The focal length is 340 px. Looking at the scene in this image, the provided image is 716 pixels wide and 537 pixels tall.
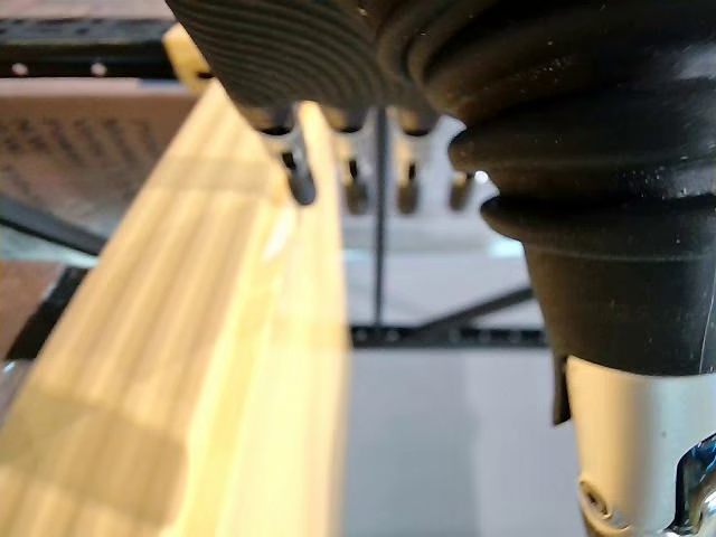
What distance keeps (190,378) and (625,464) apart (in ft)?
0.340

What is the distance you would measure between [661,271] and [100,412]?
129 millimetres

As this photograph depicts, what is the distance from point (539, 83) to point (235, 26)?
0.060 m

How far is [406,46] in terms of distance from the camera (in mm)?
61

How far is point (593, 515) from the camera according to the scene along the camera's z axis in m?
0.074

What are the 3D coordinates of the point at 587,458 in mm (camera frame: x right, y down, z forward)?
(46, 38, 72)

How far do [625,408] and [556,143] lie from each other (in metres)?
0.050

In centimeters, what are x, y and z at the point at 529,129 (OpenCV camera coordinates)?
(2.4, -2.2, 5.2)

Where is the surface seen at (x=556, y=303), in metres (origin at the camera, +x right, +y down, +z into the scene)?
(0.035, 0.005, 0.065)

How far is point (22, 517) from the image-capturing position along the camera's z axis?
0.234 feet

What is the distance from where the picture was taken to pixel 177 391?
9.3 cm

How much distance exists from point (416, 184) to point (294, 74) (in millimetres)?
74

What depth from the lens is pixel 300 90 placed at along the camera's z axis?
0.279 ft

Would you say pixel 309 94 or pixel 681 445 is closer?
pixel 681 445

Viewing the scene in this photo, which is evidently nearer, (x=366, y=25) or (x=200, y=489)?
(x=366, y=25)

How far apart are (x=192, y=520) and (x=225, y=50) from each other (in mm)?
111

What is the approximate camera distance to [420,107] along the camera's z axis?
0.094 m

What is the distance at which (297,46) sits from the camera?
0.071 metres

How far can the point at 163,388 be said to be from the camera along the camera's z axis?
0.304ft

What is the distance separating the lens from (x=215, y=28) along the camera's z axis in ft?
0.229
